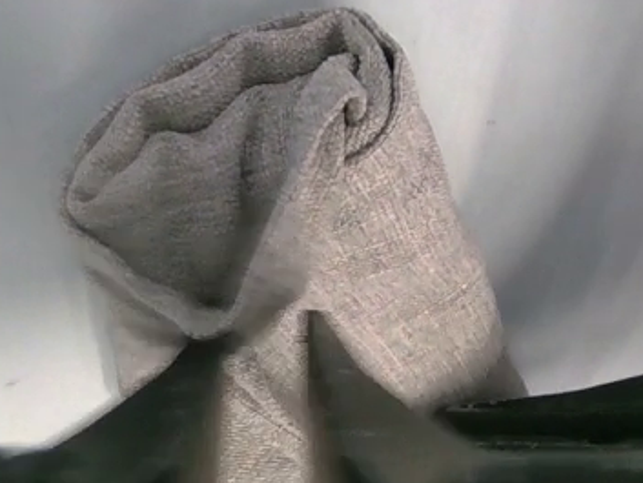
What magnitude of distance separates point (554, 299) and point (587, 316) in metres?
0.024

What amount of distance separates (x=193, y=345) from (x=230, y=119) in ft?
0.131

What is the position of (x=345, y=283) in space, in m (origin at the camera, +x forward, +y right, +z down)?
(0.152, 0.005, 0.009)

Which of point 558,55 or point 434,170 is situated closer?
point 434,170

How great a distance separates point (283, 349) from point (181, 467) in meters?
0.065

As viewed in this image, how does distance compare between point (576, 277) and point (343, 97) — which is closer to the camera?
point (343, 97)

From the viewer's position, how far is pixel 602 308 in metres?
0.255

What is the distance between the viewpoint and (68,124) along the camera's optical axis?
4.94 inches

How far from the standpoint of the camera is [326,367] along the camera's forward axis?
11.2 centimetres

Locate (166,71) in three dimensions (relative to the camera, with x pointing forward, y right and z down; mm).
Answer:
(127, -28, -31)

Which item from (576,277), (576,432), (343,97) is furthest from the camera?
(576,277)

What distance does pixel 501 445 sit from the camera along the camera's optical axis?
0.199m

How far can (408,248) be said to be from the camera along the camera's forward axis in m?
0.155

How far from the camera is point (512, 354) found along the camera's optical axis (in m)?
0.241

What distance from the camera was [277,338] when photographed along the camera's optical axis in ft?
0.479

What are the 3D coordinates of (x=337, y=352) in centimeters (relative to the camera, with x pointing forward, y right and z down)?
(11.9, 0.3, 1.8)

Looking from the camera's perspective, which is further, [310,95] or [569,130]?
[569,130]

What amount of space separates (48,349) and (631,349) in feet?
0.728

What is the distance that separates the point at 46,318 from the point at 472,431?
11.9cm

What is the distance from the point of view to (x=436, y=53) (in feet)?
0.526

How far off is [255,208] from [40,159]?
0.133 ft

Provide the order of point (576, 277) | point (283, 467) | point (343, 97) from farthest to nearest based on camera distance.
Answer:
point (576, 277), point (283, 467), point (343, 97)

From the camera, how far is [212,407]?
125 mm
